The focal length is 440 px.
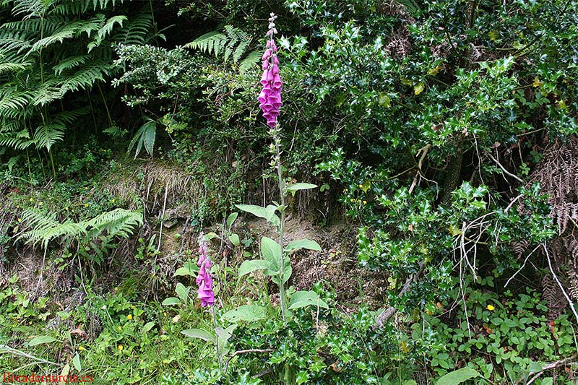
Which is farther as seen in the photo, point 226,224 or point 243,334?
point 226,224

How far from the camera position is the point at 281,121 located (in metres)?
2.88

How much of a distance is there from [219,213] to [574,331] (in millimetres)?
2299

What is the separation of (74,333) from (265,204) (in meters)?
1.51

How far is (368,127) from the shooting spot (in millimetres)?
2408

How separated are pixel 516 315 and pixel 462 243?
91cm

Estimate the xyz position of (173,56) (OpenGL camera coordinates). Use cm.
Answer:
(-80, 93, -303)

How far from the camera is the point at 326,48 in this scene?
2.14m

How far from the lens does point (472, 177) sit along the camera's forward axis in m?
2.56

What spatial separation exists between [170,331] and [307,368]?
3.89 feet

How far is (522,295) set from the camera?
2.57 meters

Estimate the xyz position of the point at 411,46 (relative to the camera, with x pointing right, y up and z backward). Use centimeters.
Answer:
(68, 81, -246)

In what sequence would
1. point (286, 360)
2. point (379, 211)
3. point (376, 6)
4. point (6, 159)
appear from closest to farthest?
point (286, 360), point (376, 6), point (379, 211), point (6, 159)

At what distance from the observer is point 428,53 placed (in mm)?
2230

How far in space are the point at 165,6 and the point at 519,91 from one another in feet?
8.82

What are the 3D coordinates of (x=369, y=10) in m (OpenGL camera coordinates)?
(0.45, 1.02, -2.47)

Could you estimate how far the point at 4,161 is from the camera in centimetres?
372

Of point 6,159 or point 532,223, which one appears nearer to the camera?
point 532,223

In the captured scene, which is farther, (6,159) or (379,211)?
(6,159)

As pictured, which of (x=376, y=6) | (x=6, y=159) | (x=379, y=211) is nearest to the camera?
(x=376, y=6)

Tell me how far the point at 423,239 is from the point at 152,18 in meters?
2.73

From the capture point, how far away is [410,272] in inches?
81.8

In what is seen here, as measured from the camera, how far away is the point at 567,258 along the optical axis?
7.41ft
